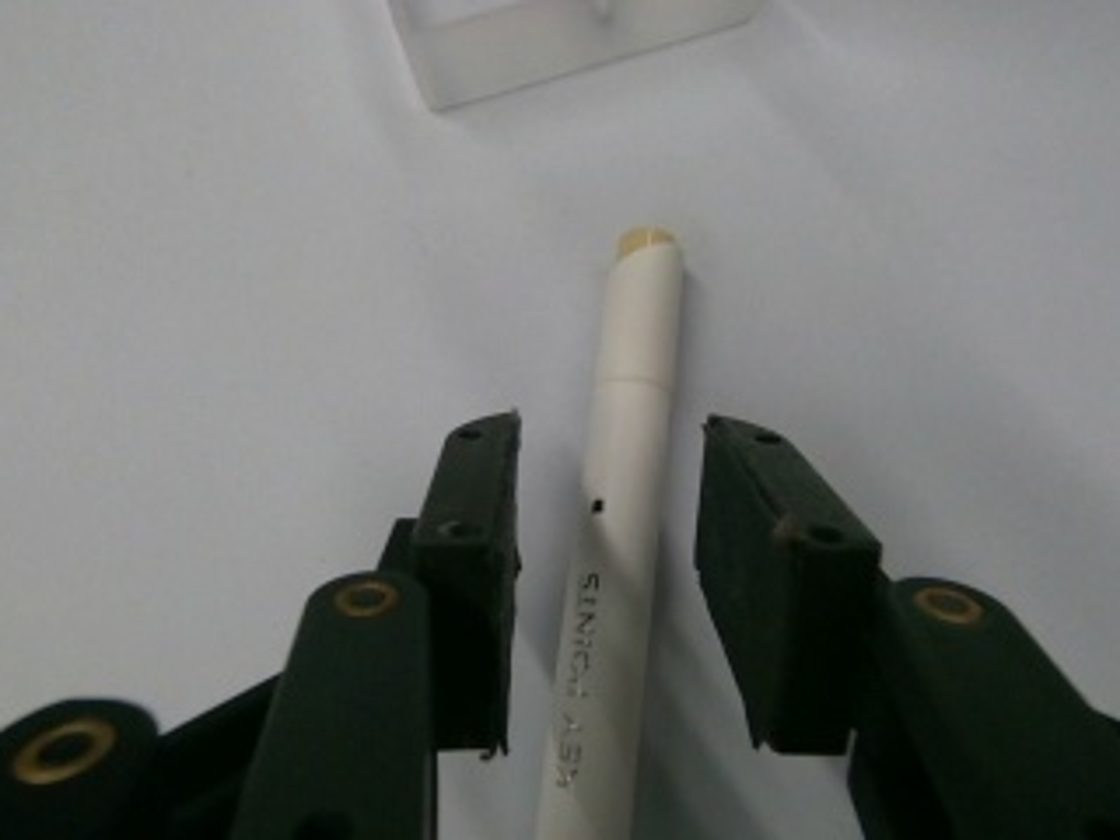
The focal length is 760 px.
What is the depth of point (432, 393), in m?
0.134
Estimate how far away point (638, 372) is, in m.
0.123
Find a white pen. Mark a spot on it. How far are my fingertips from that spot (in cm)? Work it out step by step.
Where the fingertips would meet: at (594, 464), depth ≈ 11.2 cm
White pen: at (631, 509), depth ≈ 11.6 cm
Forward = object depth - fingertip depth = 11.6 - 11.2 = 0.4 cm
Right of the fingertips ≈ 0.6 cm
Down from the fingertips ≈ 0.7 cm
Total distance = √(forward² + right² + down²) = √(0.4² + 0.6² + 0.7²) = 1.0 cm
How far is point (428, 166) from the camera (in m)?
0.150
